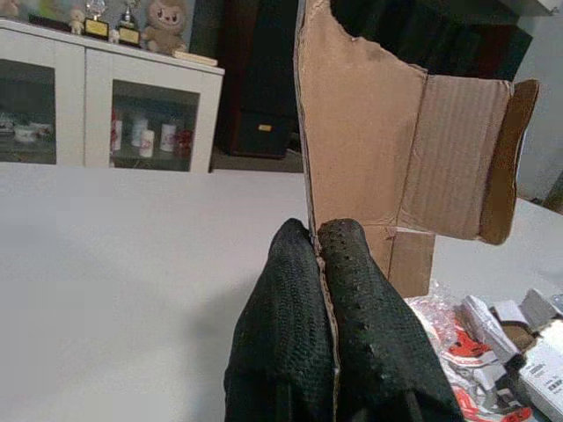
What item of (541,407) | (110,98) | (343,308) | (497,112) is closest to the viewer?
(343,308)

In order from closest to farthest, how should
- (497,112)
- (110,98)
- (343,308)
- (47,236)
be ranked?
(343,308)
(497,112)
(47,236)
(110,98)

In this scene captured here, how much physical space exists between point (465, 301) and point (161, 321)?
0.322m

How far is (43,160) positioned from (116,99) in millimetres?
257

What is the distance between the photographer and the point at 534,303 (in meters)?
0.407

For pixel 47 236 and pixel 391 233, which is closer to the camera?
pixel 391 233

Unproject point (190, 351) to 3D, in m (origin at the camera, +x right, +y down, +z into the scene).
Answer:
(-0.072, 0.108, 0.274)

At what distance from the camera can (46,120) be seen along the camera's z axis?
0.912m

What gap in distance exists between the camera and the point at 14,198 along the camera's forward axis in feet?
1.412

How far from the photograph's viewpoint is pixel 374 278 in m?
0.069

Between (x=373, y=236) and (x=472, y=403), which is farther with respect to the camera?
(x=472, y=403)

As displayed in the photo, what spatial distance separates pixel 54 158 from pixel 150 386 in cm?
91.4

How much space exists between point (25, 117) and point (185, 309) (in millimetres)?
892

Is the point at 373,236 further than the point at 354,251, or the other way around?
the point at 373,236

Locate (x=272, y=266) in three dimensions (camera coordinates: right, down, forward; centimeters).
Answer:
(-0.2, 1.1, 7.2)

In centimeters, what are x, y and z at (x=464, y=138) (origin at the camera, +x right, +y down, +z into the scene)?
(10.8, -4.4, 21.3)

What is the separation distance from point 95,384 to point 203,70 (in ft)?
3.037

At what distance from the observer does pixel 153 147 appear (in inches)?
41.87

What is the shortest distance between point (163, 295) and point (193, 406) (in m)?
0.118

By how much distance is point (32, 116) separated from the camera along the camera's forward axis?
2.987 feet

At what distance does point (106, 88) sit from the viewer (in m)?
0.913

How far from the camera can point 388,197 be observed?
0.216 m

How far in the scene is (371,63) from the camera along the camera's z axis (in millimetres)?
179
